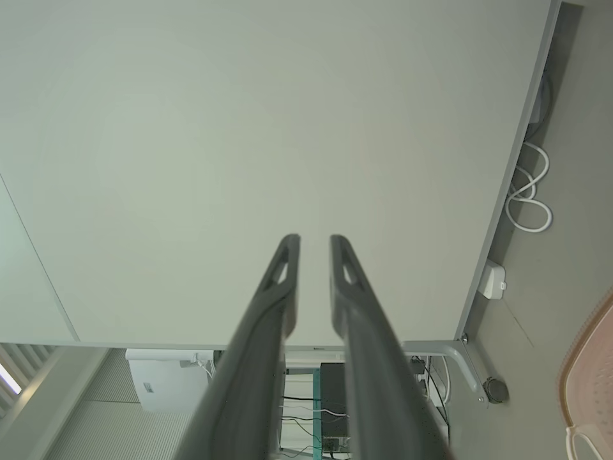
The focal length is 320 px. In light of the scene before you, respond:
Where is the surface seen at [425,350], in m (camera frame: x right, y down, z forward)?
(0.365, 0.371, 0.943)

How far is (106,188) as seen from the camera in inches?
28.24

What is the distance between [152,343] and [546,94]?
123.1cm

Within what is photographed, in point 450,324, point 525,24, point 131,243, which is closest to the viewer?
point 525,24

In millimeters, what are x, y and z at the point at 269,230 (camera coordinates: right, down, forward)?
(-90, 3, 765)

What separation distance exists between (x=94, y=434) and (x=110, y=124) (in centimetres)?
271.5

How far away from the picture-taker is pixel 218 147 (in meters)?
0.665

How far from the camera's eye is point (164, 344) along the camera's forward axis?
3.214 ft

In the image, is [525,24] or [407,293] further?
[407,293]

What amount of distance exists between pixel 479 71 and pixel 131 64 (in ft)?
2.177

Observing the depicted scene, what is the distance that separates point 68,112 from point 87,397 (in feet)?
9.468

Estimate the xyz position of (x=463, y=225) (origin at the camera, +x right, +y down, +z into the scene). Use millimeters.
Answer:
(383, -11, 745)

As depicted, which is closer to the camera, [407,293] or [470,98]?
[470,98]

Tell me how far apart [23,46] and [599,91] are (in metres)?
1.058

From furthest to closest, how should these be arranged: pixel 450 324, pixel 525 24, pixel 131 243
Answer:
pixel 450 324
pixel 131 243
pixel 525 24

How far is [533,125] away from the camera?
2.198 feet

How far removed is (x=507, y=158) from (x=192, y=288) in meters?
0.841

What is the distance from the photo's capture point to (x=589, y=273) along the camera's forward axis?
1.787ft

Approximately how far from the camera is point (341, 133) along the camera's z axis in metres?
0.643

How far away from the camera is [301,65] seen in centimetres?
58.2

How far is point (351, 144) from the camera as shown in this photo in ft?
2.145

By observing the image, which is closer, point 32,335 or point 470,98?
point 470,98

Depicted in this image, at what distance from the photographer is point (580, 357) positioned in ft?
1.307
